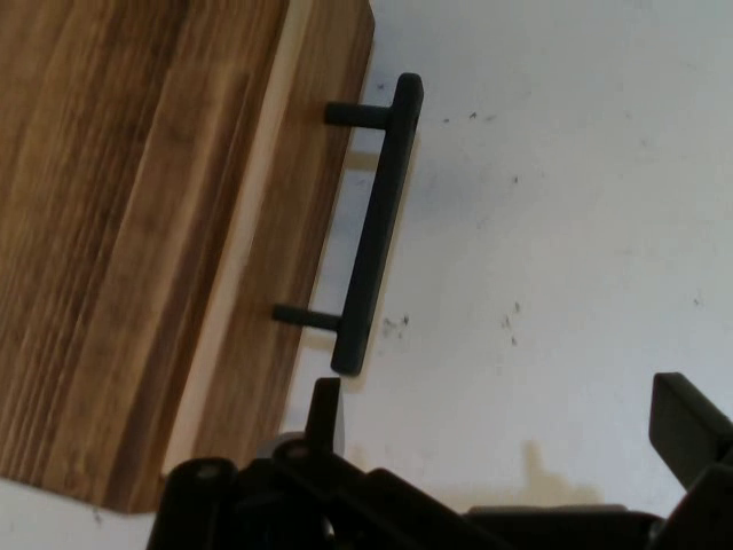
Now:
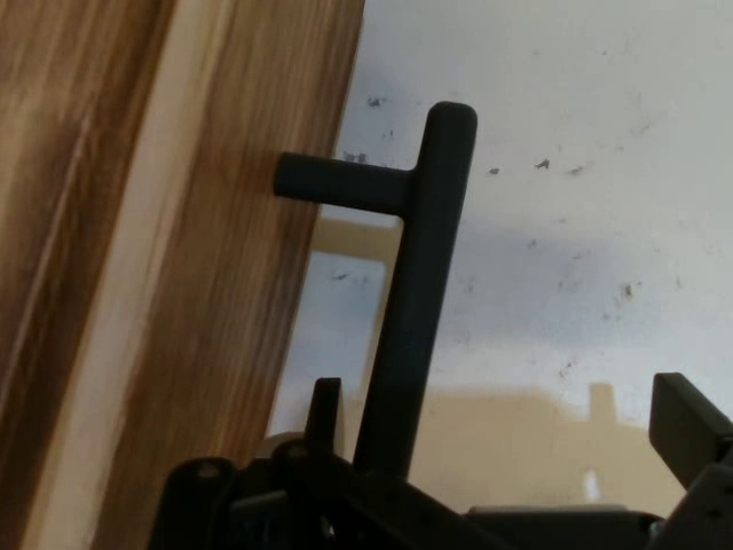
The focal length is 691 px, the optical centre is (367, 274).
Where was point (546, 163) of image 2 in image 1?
[474, 114]
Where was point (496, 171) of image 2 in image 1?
[447, 120]
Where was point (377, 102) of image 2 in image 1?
[382, 86]
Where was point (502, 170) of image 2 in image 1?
[450, 119]
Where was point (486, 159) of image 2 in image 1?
[441, 112]
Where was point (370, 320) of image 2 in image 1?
hidden
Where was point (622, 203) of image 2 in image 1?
[514, 134]
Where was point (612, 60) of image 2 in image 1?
[512, 57]
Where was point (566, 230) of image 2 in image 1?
[484, 150]
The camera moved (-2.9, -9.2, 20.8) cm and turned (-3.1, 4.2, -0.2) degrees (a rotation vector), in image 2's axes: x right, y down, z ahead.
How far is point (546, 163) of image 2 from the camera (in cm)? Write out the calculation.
Match in image 1: (474, 114)
Lens distortion: small
With the camera's turn undone = (474, 114) rotated by (3.1, -4.2, 0.2) degrees = (424, 76)
Shift in x = 424 - 546 = -122 px
Pixels from centre = 424 - 367 = 57 px
Depth = (focal length * move right - pixels from centre * move ahead) / shift = (691 * (-2.9) - 57 * 20.8) / (-122) = (-2003.9 - 1185.6) / (-122) = -3189.5 / (-122) = 26.1 cm
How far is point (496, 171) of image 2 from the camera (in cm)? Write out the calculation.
Match in image 1: (447, 120)
Lens distortion: small
With the camera's turn undone = (447, 120) rotated by (3.1, -4.2, 0.2) degrees = (397, 81)
Shift in x = 397 - 496 = -99 px
Pixels from centre = 397 - 367 = 30 px
Depth = (focal length * move right - pixels from centre * move ahead) / shift = (691 * (-2.9) - 30 * 20.8) / (-99) = (-2003.9 - 624) / (-99) = -2627.9 / (-99) = 26.5 cm
